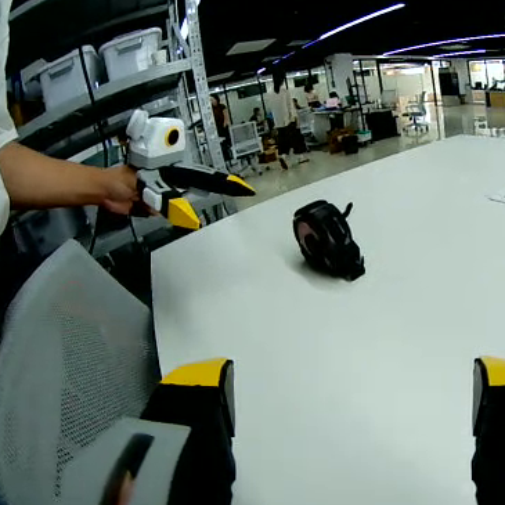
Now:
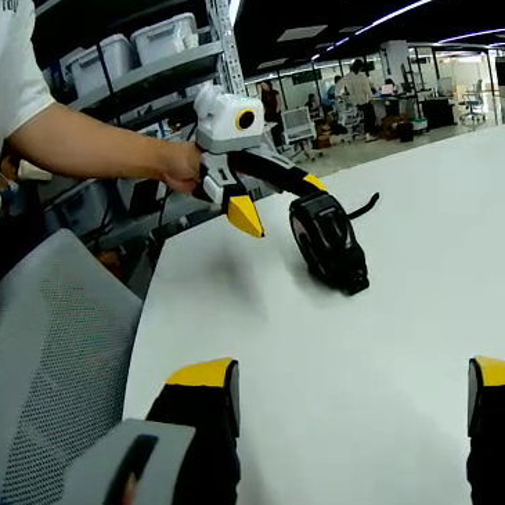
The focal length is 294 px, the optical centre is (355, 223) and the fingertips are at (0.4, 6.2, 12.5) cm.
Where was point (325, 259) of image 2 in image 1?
[331, 254]
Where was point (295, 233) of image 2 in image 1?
[298, 235]
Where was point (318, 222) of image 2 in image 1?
[325, 223]
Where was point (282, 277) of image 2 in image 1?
[288, 273]
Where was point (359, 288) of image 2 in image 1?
[356, 279]
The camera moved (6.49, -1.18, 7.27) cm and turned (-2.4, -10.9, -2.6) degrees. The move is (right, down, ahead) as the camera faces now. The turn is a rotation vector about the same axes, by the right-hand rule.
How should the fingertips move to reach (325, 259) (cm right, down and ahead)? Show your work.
Match in image 1: (331, 254)
Lens distortion: small
With the camera's turn undone = (331, 254) rotated by (2.4, 10.9, 2.6) degrees = (386, 242)
Shift in x = 386 − 325 = 61 px
Pixels from centre = 386 − 355 = 31 px
Depth = (focal length × move right − pixels from centre × move ahead) ÷ shift = (294 × 6.49 − 31 × 7.27) ÷ 61 = (1908.06 − 225.37) ÷ 61 = 1682.69 ÷ 61 = 27.6 cm
Right of the camera = (x − centre x) × depth ÷ focal length = (325 − 355) × 27.6 ÷ 294 = -2.8 cm
Down from the camera = (y − centre y) × depth ÷ focal length = (259 − 223) × 27.6 ÷ 294 = 3.4 cm
From the fingertips = (right, down, depth) − fingertips = (-2.8, 3.4, 27.6) − (0.4, 6.2, 12.5) = (-3.2, -2.8, 15.1) cm
Between the fingers? no
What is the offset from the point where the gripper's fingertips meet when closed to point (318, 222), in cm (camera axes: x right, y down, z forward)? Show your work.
Match in image 1: (325, 223)
Lens distortion: small
With the camera's turn undone = (325, 223) rotated by (2.4, 10.9, 2.6) degrees = (381, 211)
Shift in x = 381 − 318 = 63 px
Pixels from centre = 381 − 355 = 26 px
Depth = (focal length × move right − pixels from centre × move ahead) ÷ shift = (294 × 6.49 − 26 × 7.27) ÷ 63 = (1908.06 − 189.02) ÷ 63 = 1719.04 ÷ 63 = 27.3 cm
Right of the camera = (x − centre x) × depth ÷ focal length = (318 − 355) × 27.3 ÷ 294 = -3.4 cm
Down from the camera = (y − centre y) × depth ÷ focal length = (222 − 223) × 27.3 ÷ 294 = -0.1 cm
From the fingertips = (right, down, depth) − fingertips = (-3.4, -0.1, 27.3) − (0.4, 6.2, 12.5) = (-3.8, -6.3, 14.8) cm
Between the fingers? no
